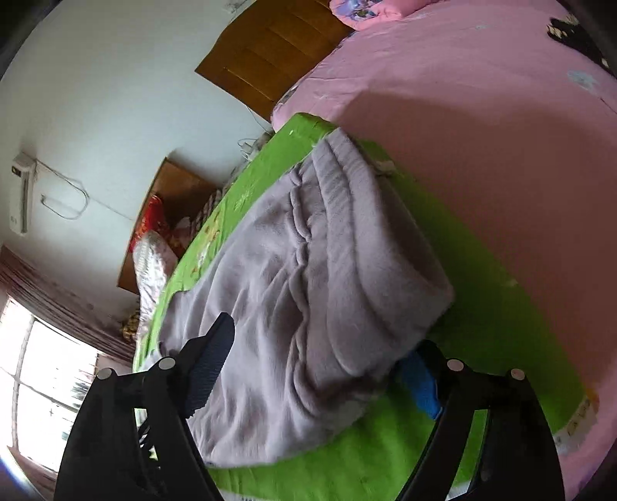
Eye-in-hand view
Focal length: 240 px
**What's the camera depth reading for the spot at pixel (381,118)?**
0.378 meters

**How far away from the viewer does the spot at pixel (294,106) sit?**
0.846 meters

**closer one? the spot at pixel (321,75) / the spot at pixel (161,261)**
the spot at pixel (321,75)

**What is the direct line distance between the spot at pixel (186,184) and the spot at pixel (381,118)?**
1.549 meters

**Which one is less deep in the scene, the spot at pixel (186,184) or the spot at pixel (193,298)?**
the spot at pixel (193,298)

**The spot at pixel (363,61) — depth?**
0.573 meters

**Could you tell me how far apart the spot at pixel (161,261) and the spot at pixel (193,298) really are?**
1.197 meters

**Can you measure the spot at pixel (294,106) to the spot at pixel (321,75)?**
0.203 meters

